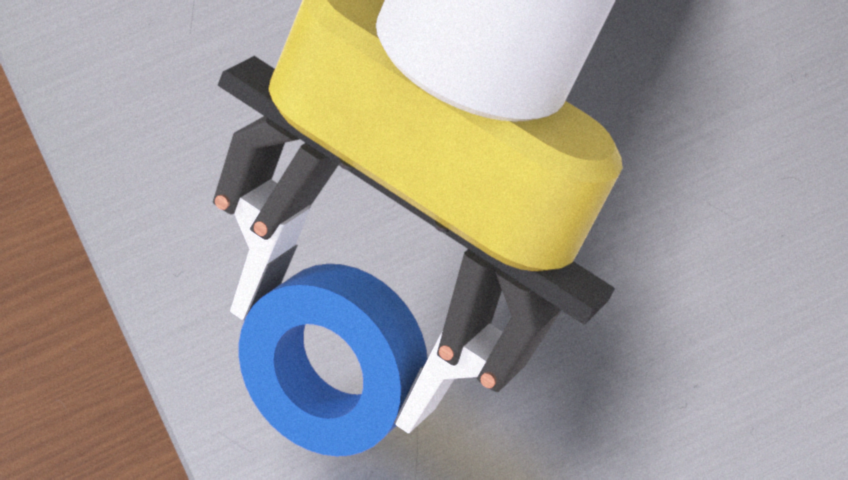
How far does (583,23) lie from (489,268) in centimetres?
8.3

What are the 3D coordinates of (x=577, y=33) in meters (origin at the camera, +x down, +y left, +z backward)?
(-0.056, -0.041, -0.524)

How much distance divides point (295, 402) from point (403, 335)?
4.4 cm

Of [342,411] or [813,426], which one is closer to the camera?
[342,411]

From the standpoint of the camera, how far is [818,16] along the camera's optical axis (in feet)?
2.677

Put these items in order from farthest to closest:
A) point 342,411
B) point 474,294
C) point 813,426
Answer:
point 813,426
point 342,411
point 474,294

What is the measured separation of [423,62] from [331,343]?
0.260m

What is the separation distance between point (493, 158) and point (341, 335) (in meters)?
0.089

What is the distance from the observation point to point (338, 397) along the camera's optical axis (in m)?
0.624

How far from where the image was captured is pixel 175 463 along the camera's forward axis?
1.565 metres

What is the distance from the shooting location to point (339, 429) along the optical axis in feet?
1.998

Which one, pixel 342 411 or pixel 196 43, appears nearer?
pixel 342 411

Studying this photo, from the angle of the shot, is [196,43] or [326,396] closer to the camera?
[326,396]

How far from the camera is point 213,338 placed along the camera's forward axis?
77.1 cm

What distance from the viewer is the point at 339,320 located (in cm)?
59.4

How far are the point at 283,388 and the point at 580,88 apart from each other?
0.808 ft

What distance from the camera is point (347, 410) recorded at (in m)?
0.611

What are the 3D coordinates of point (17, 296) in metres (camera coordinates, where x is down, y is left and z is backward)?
(0.047, 0.338, -1.616)

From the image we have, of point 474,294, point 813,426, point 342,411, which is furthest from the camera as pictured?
point 813,426

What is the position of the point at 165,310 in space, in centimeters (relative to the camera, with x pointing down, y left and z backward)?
(2.8, 10.3, -77.5)

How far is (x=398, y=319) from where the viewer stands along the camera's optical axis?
59.8cm

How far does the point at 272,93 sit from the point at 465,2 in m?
0.082

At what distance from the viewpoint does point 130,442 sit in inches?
61.87
